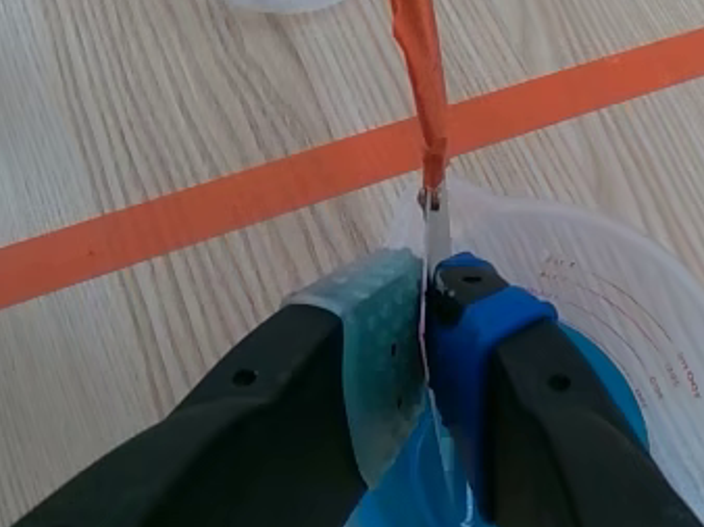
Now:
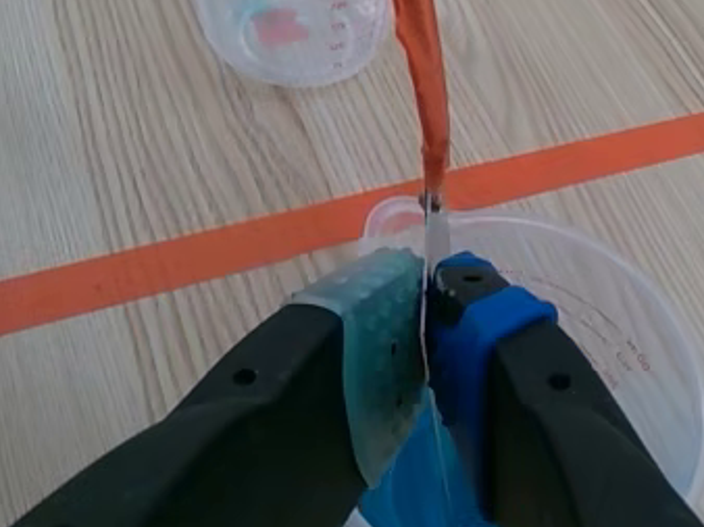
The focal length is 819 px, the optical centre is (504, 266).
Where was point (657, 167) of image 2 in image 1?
[689, 85]
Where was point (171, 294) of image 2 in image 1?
[168, 258]
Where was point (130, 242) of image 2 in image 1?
[121, 202]
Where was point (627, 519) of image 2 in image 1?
on the gripper
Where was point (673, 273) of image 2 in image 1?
out of view
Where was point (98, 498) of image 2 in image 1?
on the gripper
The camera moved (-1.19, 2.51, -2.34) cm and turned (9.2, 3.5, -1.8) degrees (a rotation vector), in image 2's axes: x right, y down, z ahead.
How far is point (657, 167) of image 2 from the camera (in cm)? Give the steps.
In image 1: (689, 85)
Lens distortion: small
Without the rotation = (689, 85) rotated by (-9.2, -3.5, 1.8) degrees = (637, 226)
Shift in y = 226 − 167 = 59 px
Pixels from centre = 226 − 266 = -40 px
Depth = (focal length × move down − pixels from centre × move ahead) / shift = (819 × 2.51 − (-40) × (-2.34)) / 59 = (2055.69 − 93.6) / 59 = 1962.09 / 59 = 33.3 cm
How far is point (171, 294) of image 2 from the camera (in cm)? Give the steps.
In image 1: (168, 258)
Lens distortion: small
Without the rotation = (168, 258) rotated by (-9.2, -3.5, 1.8) degrees = (102, 380)
Shift in y = 380 − 294 = 86 px
Pixels from centre = 380 − 266 = 114 px
Depth = (focal length × move down − pixels from centre × move ahead) / shift = (819 × 2.51 − 114 × (-2.34)) / 86 = (2055.69 − (-266.76)) / 86 = 2322.45 / 86 = 27.0 cm
